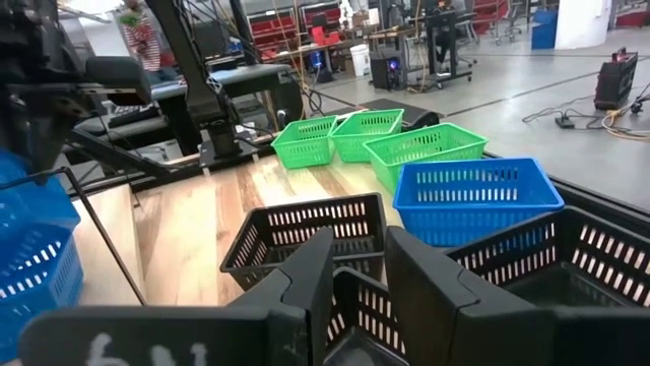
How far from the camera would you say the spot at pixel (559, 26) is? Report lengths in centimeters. 387.3 centimeters
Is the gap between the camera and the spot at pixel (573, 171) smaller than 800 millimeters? No
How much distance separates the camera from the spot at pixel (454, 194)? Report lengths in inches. 16.7 inches
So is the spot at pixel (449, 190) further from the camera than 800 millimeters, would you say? No
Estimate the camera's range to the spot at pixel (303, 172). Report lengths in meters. 0.651 meters
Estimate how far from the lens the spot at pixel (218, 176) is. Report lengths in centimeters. 71.9 centimeters
